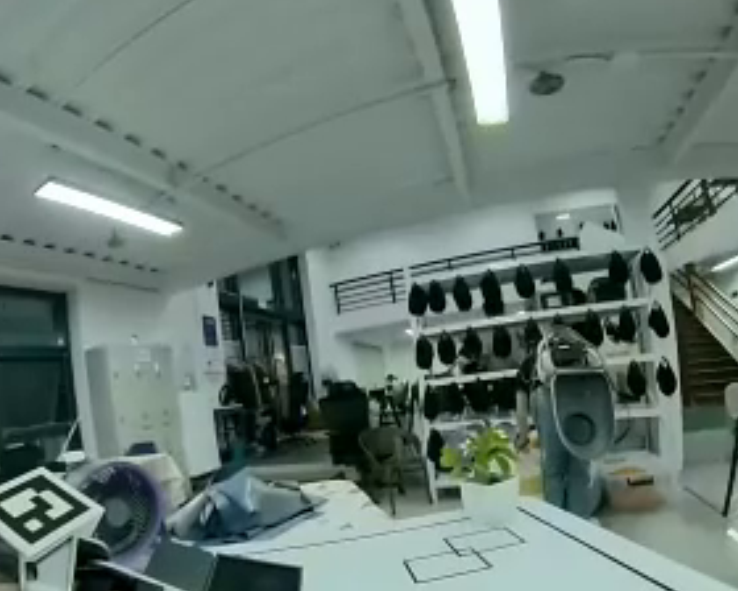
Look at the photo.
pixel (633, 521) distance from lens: 1.90 meters
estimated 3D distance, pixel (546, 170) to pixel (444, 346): 2.02 meters
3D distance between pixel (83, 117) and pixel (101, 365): 2.31 meters
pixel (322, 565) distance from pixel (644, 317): 3.17 meters
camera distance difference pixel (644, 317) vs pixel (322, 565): 2.32 meters
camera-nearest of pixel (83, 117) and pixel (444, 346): pixel (83, 117)
